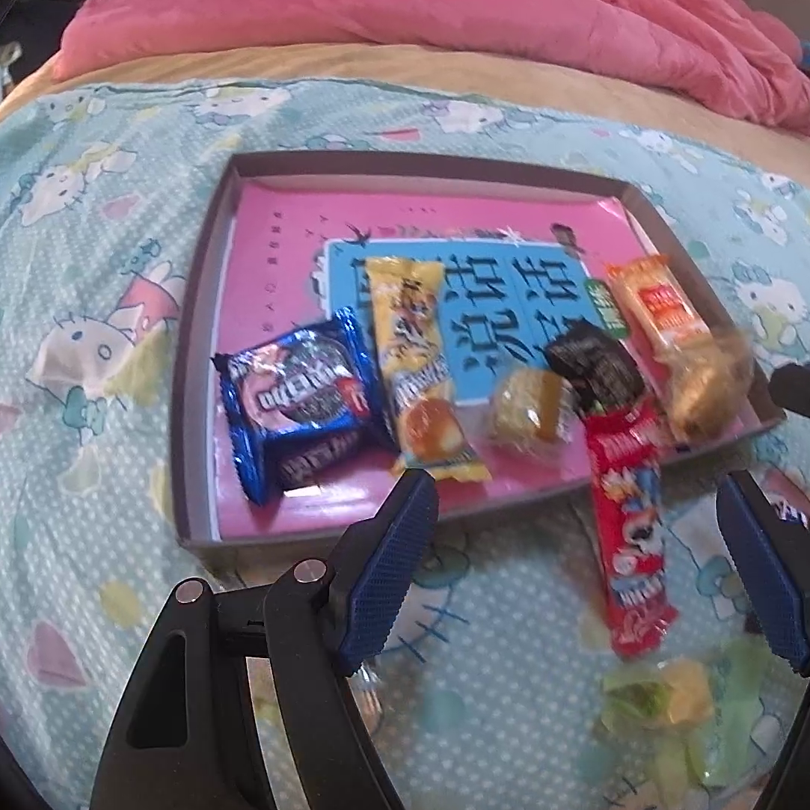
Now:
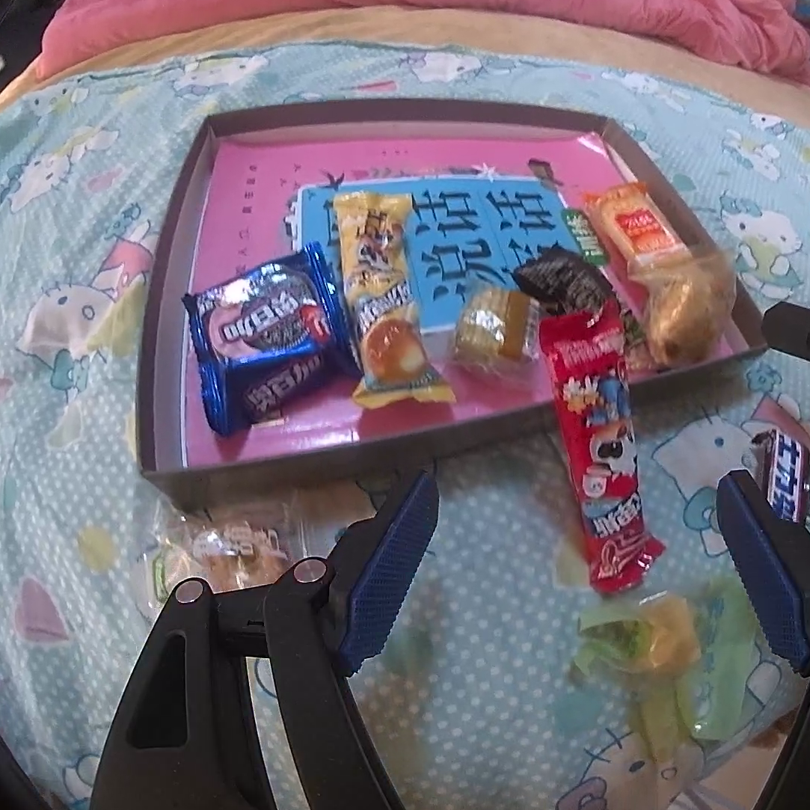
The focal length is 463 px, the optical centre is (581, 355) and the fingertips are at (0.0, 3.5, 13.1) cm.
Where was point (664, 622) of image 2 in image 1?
[681, 684]
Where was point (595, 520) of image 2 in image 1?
[622, 592]
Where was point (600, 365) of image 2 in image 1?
[637, 456]
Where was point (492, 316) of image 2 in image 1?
[528, 398]
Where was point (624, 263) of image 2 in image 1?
[649, 342]
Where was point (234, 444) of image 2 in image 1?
[268, 512]
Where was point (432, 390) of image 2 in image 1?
[469, 469]
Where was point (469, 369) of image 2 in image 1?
[502, 446]
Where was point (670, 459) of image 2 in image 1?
[686, 531]
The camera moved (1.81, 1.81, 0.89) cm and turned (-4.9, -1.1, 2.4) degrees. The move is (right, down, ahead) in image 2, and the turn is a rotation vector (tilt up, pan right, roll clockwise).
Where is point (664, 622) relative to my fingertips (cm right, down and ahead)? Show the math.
Same point in image 1: (681, 684)
Lens distortion: too large to triangulate
Estimated depth ~ 14.9 cm
Right of the camera ~ 3.1 cm
Down from the camera ~ 9.9 cm
From the fingertips = (right, down, depth) - fingertips = (3.1, 9.9, 14.9) - (0.0, 3.5, 13.1) = (3.1, 6.4, 1.8) cm
Between the fingers? no
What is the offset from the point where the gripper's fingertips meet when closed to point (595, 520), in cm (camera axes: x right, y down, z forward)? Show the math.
Same point in image 1: (622, 592)
Lens distortion: too large to triangulate
Estimated depth ~ 16.5 cm
Right of the camera ~ 0.5 cm
Down from the camera ~ 6.2 cm
From the fingertips = (right, down, depth) - fingertips = (0.5, 6.2, 16.5) - (0.0, 3.5, 13.1) = (0.5, 2.7, 3.4) cm
Between the fingers? no
